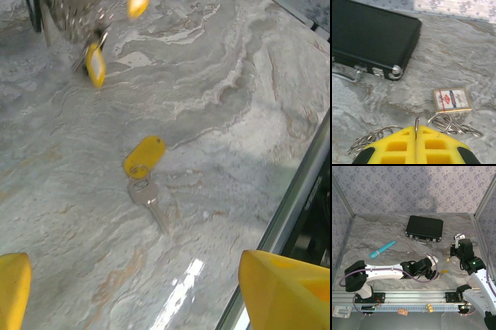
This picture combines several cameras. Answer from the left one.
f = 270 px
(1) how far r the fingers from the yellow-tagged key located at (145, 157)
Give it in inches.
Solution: 6.1 in
